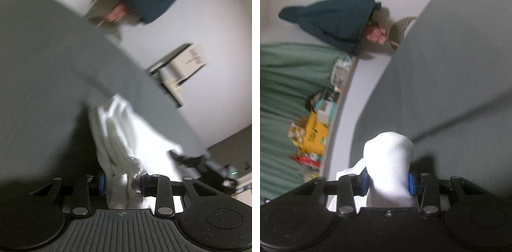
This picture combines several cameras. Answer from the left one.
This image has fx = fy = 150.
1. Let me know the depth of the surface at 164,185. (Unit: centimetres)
That's 8.6 centimetres.
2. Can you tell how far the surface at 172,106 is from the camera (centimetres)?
Roughly 58.6 centimetres from the viewpoint.
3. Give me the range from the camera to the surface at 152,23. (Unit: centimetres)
Roughly 124.6 centimetres from the viewpoint.
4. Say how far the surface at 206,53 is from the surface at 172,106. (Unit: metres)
approx 1.371 metres
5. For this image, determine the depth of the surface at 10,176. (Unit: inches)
3.2 inches from the camera.
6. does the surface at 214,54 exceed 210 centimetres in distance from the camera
no
